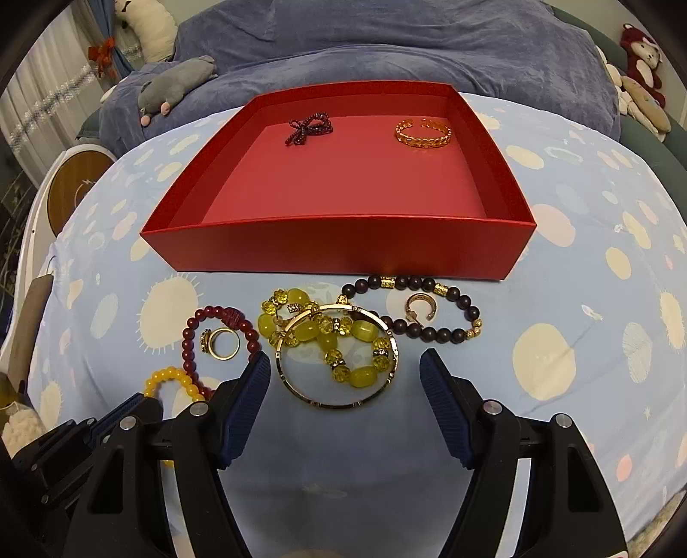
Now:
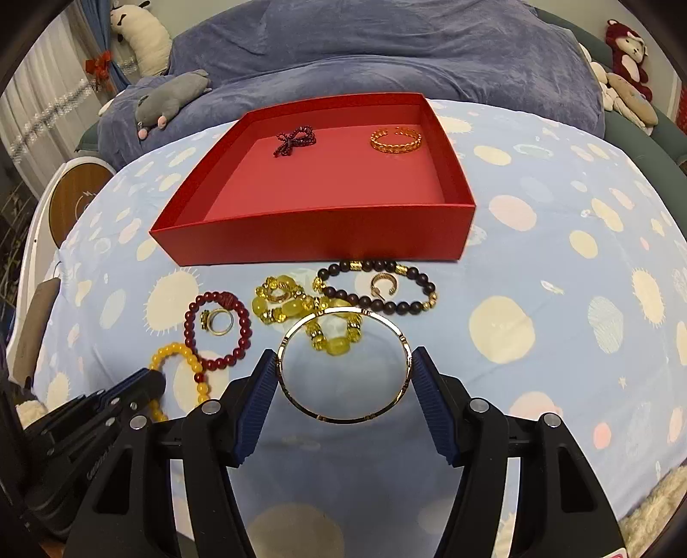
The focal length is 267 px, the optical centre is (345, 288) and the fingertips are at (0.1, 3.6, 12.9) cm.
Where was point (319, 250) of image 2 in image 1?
[341, 261]
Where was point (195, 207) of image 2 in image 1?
[193, 204]
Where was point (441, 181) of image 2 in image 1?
[479, 184]
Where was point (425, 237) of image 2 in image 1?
[471, 254]
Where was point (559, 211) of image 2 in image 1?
[594, 225]
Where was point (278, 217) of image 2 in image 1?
[290, 222]
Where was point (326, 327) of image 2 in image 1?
[352, 356]
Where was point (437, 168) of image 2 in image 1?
[472, 169]
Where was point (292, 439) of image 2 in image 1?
[314, 487]
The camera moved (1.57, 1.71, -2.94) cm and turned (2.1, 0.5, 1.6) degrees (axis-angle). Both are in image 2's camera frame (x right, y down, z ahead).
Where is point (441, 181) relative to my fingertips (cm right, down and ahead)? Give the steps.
Match in image 1: (479, 184)
Lens distortion: too large to triangulate
Depth by eye ≈ 21.4 cm
Right of the camera ≈ 8.6 cm
Down from the camera ≈ -9.6 cm
Offset = (right, down, depth) − fingertips = (8.6, -9.6, 21.4) − (0.1, 3.6, 12.9) = (8.5, -13.2, 8.5) cm
Between the fingers? no
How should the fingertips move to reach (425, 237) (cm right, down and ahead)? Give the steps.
Match in image 1: (471, 254)
Lens distortion: too large to triangulate
Depth by eye ≈ 15.9 cm
Right of the camera ≈ 5.0 cm
Down from the camera ≈ -3.2 cm
Offset = (right, down, depth) − fingertips = (5.0, -3.2, 15.9) − (0.1, 3.6, 12.9) = (4.9, -6.8, 3.0) cm
Between the fingers? no
